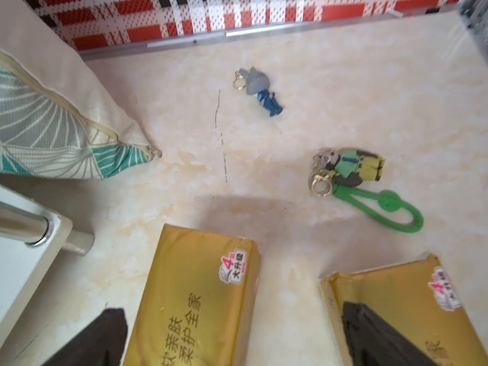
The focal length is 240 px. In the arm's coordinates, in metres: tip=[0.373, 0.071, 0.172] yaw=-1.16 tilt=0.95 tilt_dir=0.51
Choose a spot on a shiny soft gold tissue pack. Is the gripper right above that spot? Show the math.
Shiny soft gold tissue pack: pixel (187, 350)
Where the gripper would land: (257, 324)
Offset right in the picture: about -0.045 m
Offset up in the picture: about -0.015 m
Picture right, in the arm's axes = (cos(yaw), sin(yaw)) = (cos(-1.16), sin(-1.16)) = (0.399, -0.917)
Picture up, in the arm's axes = (-sin(yaw), cos(yaw)) = (0.917, 0.399)
Move = offset right * picture right + offset up * picture up = -0.045 * (0.399, -0.917) + (-0.015) * (0.917, 0.399) = (-0.032, 0.035) m
New position = tip + move = (0.373, 0.071) + (-0.032, 0.035) = (0.341, 0.106) m
Distance to move = sqrt((-0.032)^2 + 0.035^2) = 0.047 m
Lined up (within 0.02 m)? 0.047 >= 0.02, so no
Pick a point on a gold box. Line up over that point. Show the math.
Gold box: pixel (409, 293)
Where the gripper would land: (257, 324)
Offset right in the picture: about 0.110 m
Offset up in the picture: about 0.019 m
Picture right, in the arm's axes = (cos(yaw), sin(yaw)) = (cos(-1.16), sin(-1.16)) = (0.399, -0.917)
Picture up, in the arm's axes = (-sin(yaw), cos(yaw)) = (0.917, 0.399)
Move = offset right * picture right + offset up * picture up = 0.110 * (0.399, -0.917) + 0.019 * (0.917, 0.399) = (0.061, -0.093) m
New position = tip + move = (0.373, 0.071) + (0.061, -0.093) = (0.434, -0.022) m
Distance to move = sqrt(0.061^2 + (-0.093)^2) = 0.111 m
Lined up already (within 0.02 m)? 0.111 >= 0.02, so no
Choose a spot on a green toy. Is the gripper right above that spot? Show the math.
Green toy: pixel (357, 163)
Where the gripper would land: (257, 324)
Offset right in the picture: about 0.119 m
Offset up in the picture: about 0.150 m
Picture right, in the arm's axes = (cos(yaw), sin(yaw)) = (cos(-1.16), sin(-1.16)) = (0.399, -0.917)
Picture up, in the arm's axes = (-sin(yaw), cos(yaw)) = (0.917, 0.399)
Move = offset right * picture right + offset up * picture up = 0.119 * (0.399, -0.917) + 0.150 * (0.917, 0.399) = (0.185, -0.049) m
New position = tip + move = (0.373, 0.071) + (0.185, -0.049) = (0.558, 0.022) m
Distance to move = sqrt(0.185^2 + (-0.049)^2) = 0.191 m
Lined up (within 0.02 m)? 0.191 >= 0.02, so no
